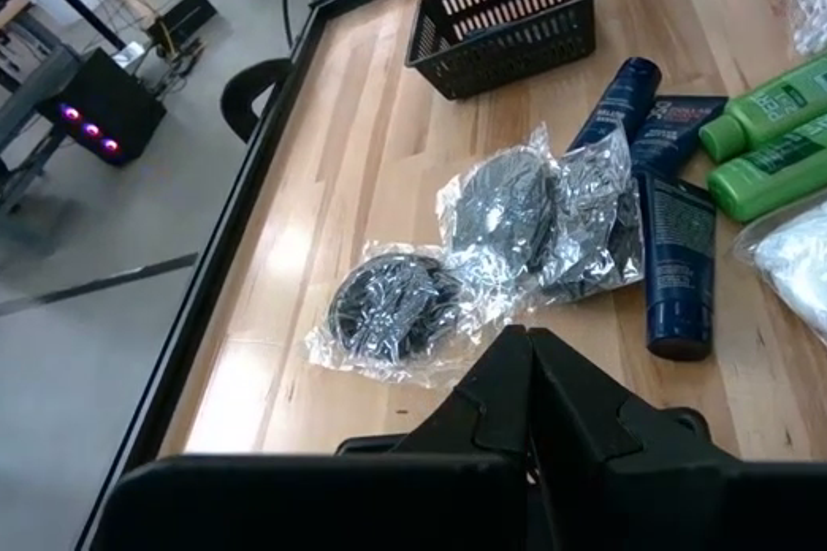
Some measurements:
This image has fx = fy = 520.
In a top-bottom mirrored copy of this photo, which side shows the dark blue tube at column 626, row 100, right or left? right
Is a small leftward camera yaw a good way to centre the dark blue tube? no
